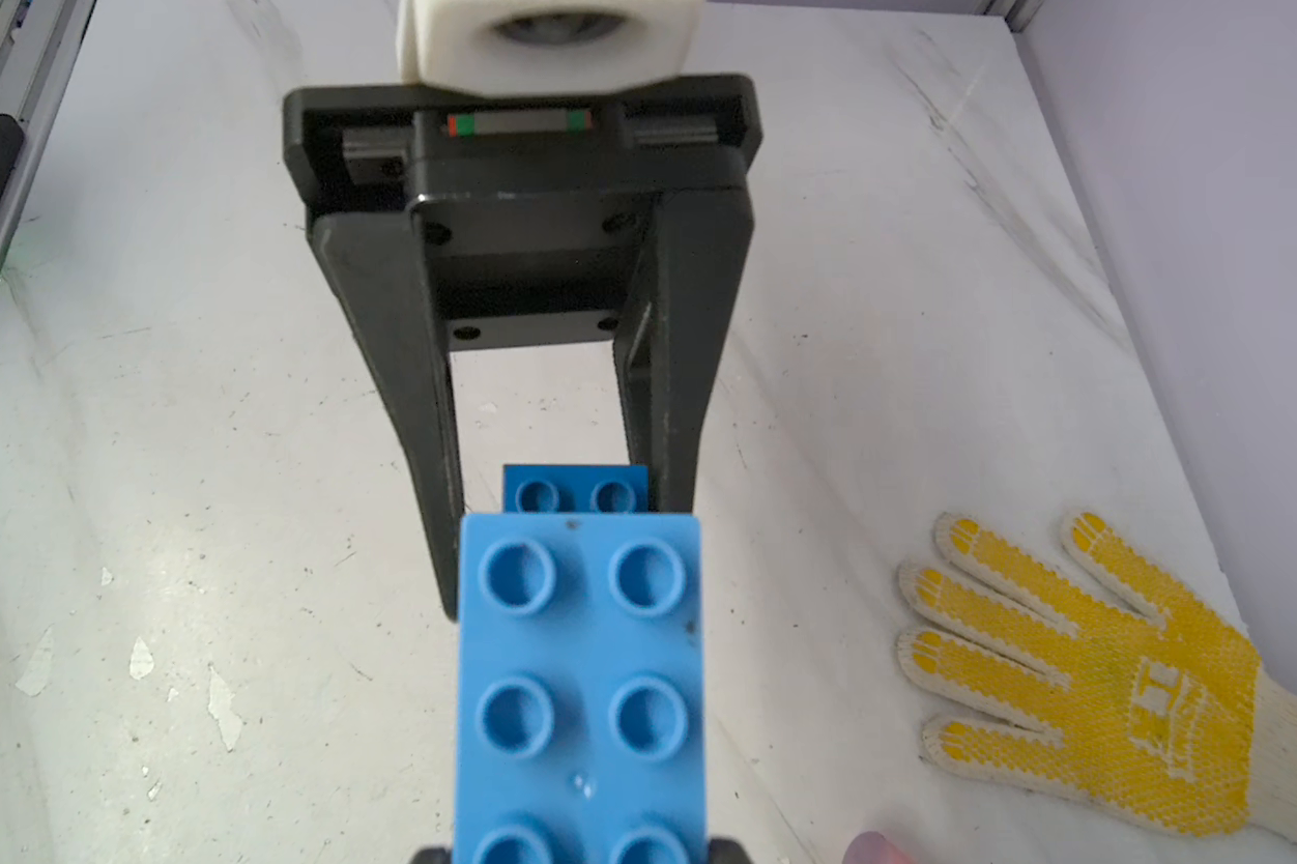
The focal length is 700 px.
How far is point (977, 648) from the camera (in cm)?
36.2
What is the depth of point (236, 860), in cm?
30.7
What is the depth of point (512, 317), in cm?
18.2
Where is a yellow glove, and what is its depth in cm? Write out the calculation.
Pixel: (1139, 677)
Endpoints: (1112, 816), (1178, 580)
Size in pixels = sqrt((1178 - 1112)^2 + (816 - 580)^2) = 245 px
Actual size ≈ 12.8 cm
Distance = focal length * actual size / size in pixels = 700 * 12.8 / 245 = 36.6 cm
